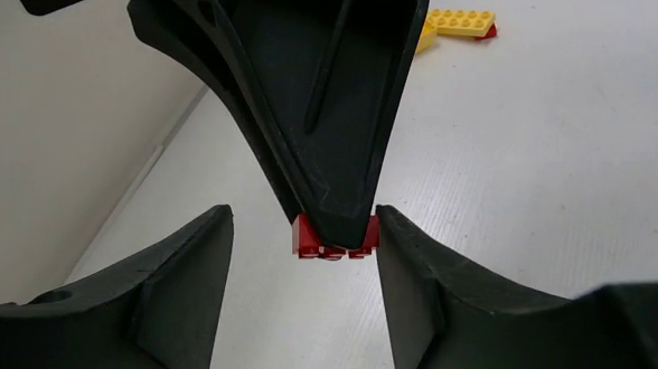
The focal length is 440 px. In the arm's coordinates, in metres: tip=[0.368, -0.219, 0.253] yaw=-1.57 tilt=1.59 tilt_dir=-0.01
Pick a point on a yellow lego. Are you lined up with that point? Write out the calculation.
Yellow lego: pixel (450, 21)
Spot straight below the gripper: (300, 214)
Error right in the image ≈ 0.101 m
Error up in the image ≈ 0.376 m
Image right, in the arm's axes = (cos(yaw), sin(yaw)) = (cos(-1.57), sin(-1.57)) = (0.001, -1.000)
Image up, in the arm's axes = (-sin(yaw), cos(yaw)) = (1.000, 0.001)
Move = error right × image right + error up × image up = 0.101 × (0.001, -1.000) + 0.376 × (1.000, 0.001) = (0.376, -0.101) m
Goal = tip + move = (0.368, -0.219) + (0.376, -0.101) = (0.744, -0.320) m
Distance to move = √(0.376² + (-0.101)²) = 0.389 m
Lined up (within 0.02 m)? 0.389 ≥ 0.02, so no
